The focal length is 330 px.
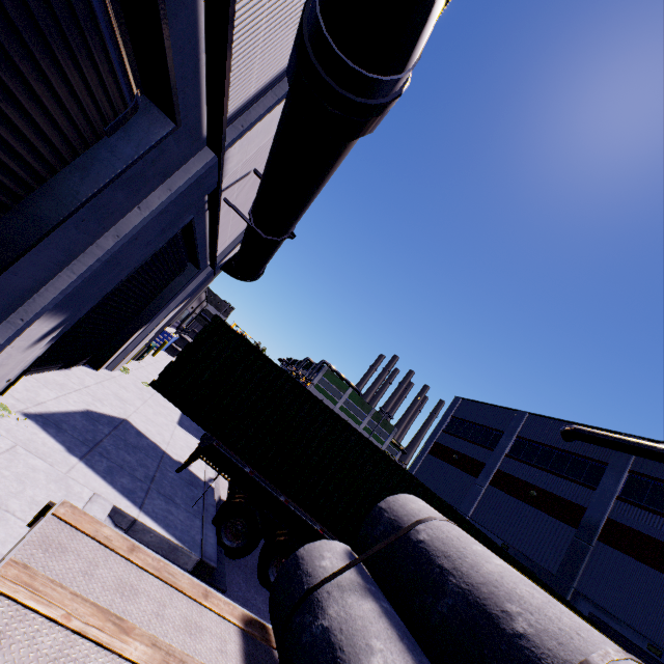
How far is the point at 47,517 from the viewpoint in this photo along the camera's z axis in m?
2.04

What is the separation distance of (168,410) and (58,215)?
10.1 metres

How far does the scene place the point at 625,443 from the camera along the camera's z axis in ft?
66.6

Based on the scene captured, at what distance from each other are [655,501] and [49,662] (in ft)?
88.7

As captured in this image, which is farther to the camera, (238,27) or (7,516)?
(7,516)

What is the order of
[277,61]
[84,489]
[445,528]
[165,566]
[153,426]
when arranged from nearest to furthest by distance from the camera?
[165,566]
[445,528]
[277,61]
[84,489]
[153,426]

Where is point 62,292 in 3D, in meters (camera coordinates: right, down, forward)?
(-3.38, -0.50, 4.17)

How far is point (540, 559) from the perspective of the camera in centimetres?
2059

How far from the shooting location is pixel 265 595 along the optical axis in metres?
6.49

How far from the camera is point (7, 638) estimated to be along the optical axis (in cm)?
137

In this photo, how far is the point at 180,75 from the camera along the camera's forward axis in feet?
10.5

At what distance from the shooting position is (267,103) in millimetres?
5121

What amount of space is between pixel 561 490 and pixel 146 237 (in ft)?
91.9

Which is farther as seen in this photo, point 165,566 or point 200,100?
point 200,100

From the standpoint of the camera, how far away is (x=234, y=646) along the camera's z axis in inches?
88.8

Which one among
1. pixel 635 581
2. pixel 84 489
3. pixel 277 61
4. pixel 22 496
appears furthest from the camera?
pixel 635 581

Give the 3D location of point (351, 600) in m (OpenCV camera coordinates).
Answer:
(0.13, 1.83, 2.27)

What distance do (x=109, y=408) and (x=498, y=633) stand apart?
361 inches

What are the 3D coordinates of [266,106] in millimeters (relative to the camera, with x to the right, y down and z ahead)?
(-1015, -3475, 5113)

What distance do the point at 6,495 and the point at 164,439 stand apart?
17.9 feet

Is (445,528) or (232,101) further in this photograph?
(232,101)

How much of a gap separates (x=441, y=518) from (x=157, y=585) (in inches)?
86.3

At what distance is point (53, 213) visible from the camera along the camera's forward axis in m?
3.30
